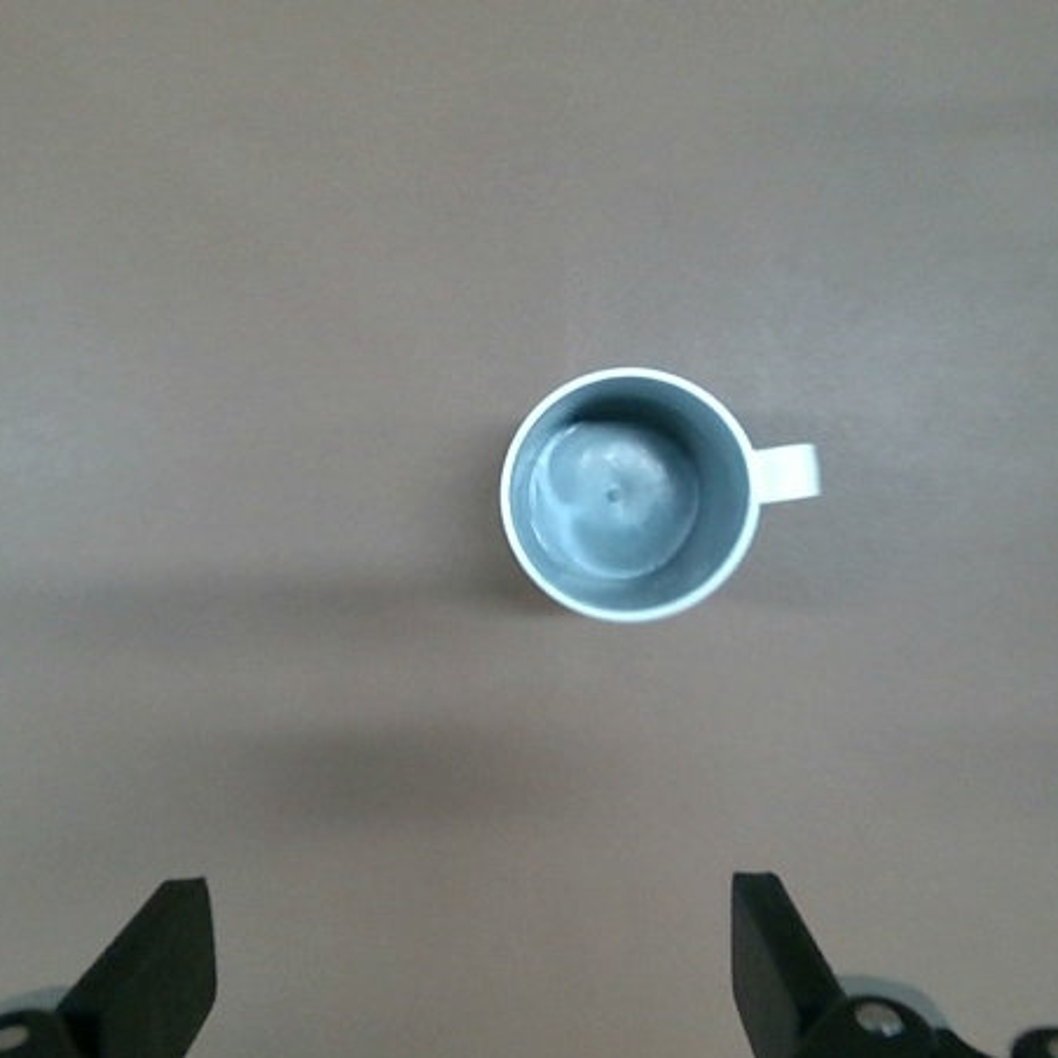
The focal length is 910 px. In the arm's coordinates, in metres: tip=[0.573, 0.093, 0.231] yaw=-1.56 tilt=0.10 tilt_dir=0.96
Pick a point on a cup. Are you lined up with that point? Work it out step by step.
Cup: pixel (637, 485)
Spot straight below the gripper: (546, 673)
Error right in the picture: about 0.039 m
Error up in the picture: about 0.080 m
Picture right, in the arm's axes = (cos(yaw), sin(yaw)) = (cos(-1.56), sin(-1.56)) = (0.011, -1.000)
Picture up, in the arm's axes = (-sin(yaw), cos(yaw)) = (1.000, 0.011)
Move = error right * picture right + error up * picture up = 0.039 * (0.011, -1.000) + 0.080 * (1.000, 0.011) = (0.080, -0.038) m
New position = tip + move = (0.573, 0.093) + (0.080, -0.038) = (0.653, 0.055) m
Length of the move = sqrt(0.080^2 + (-0.038)^2) = 0.089 m
Lined up (within 0.02 m)? 0.089 >= 0.02, so no
